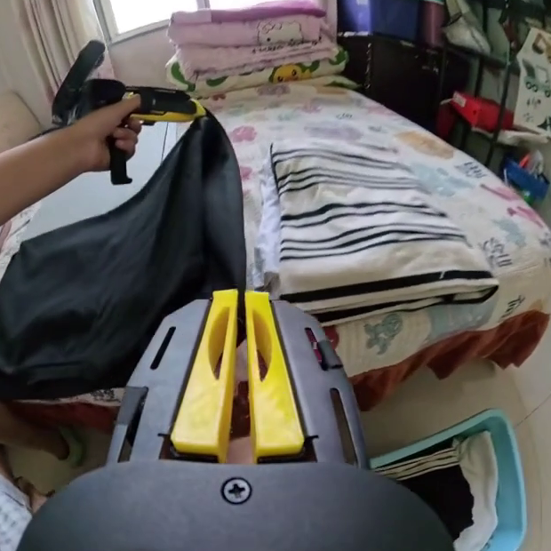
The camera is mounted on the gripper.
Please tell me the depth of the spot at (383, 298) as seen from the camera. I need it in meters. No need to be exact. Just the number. 0.39
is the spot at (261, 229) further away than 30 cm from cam yes
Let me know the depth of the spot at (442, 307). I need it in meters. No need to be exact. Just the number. 0.44
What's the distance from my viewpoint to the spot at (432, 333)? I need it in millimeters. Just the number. 457
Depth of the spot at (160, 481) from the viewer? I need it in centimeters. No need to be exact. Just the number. 4
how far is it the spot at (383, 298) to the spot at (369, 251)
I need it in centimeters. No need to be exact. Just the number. 8
